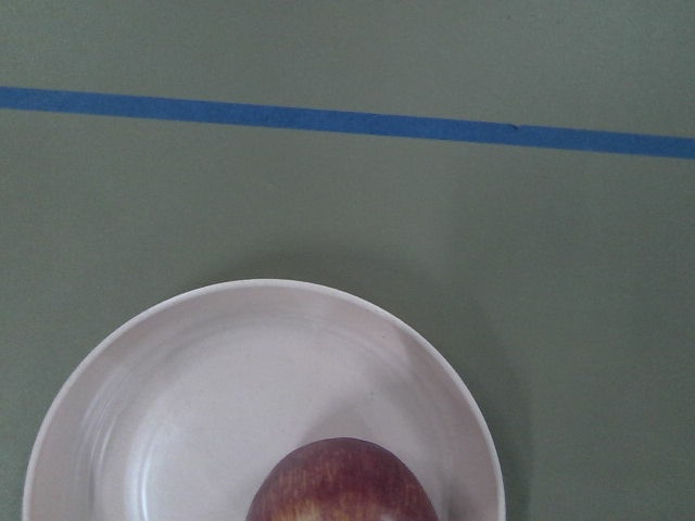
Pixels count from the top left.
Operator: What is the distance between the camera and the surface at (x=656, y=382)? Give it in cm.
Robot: about 24.0 cm
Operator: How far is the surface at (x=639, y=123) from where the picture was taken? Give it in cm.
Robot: about 23.9 cm
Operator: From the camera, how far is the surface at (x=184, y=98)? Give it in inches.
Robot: about 9.2 in
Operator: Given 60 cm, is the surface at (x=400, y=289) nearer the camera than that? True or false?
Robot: true
